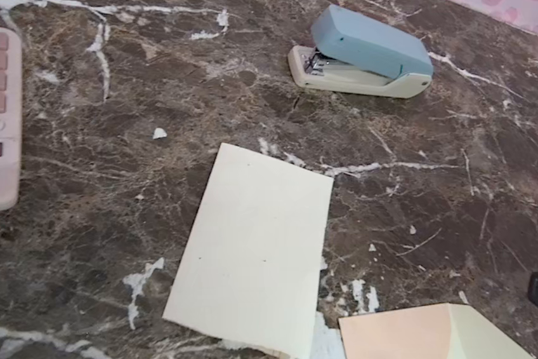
Would the gripper, opening to 98 millimetres, be too small for the blue-grey stapler? Write 1 for yes and 0 for no.
0
which direction does the blue-grey stapler have to move sideways to be centered in the pic?
Left
